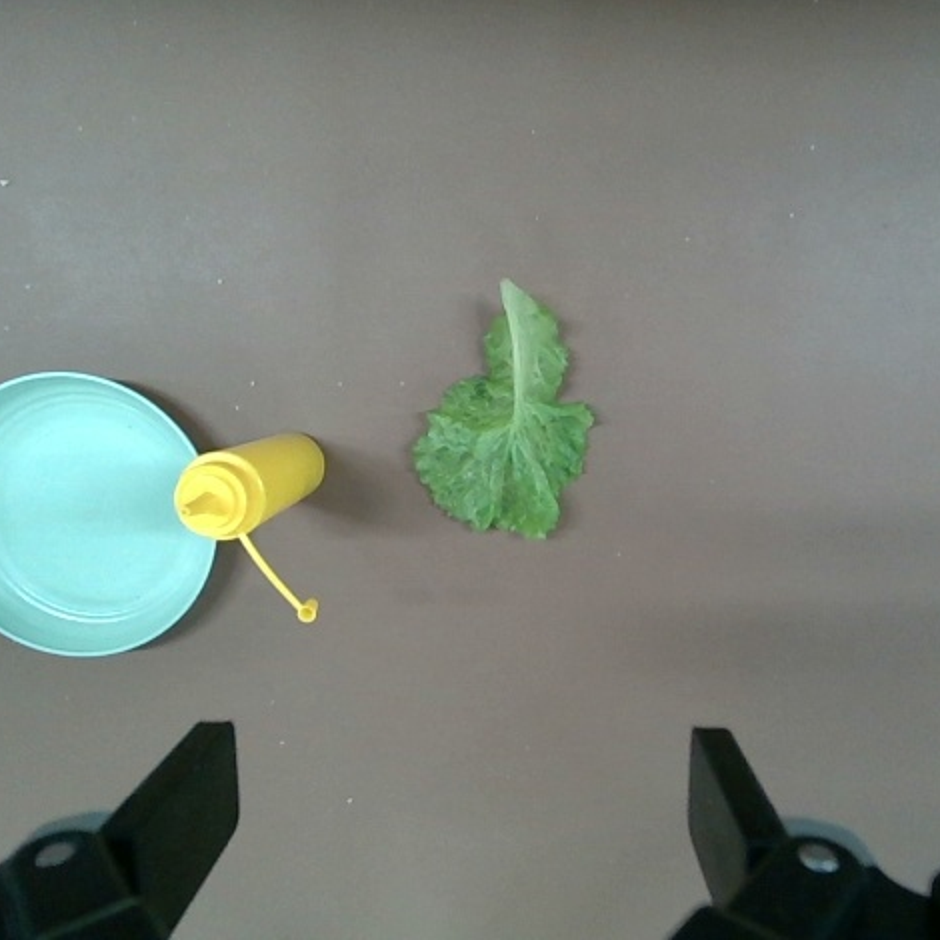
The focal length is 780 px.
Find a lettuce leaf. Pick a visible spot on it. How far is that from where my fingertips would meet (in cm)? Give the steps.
Where the fingertips would meet: pixel (470, 745), depth ≈ 16.4 cm
Lettuce leaf: pixel (501, 451), depth ≈ 52.8 cm
Ahead = object depth - fingertip depth = 52.8 - 16.4 = 36.4 cm
Right of the fingertips ≈ -0.3 cm
Down from the fingertips ≈ -6.8 cm
Distance = √(ahead² + right² + down²) = √(36.4² + (-0.3)² + (-6.8)²) = 37.0 cm
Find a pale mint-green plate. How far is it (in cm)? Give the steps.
Pixel: (61, 539)
Opposite edges: (36, 375), (97, 655)
Size in pixels = √((97 - 36)² + (655 - 375)²) = 287 px
Real size ≈ 19.7 cm
Depth = focal length × real size / size in pixels = 780 × 19.7 / 287 = 53.5 cm
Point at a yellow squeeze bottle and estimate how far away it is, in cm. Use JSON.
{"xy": [233, 489], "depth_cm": 39.3}
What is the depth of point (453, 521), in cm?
55.0
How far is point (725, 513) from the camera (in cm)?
54.9
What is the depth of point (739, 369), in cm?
53.6
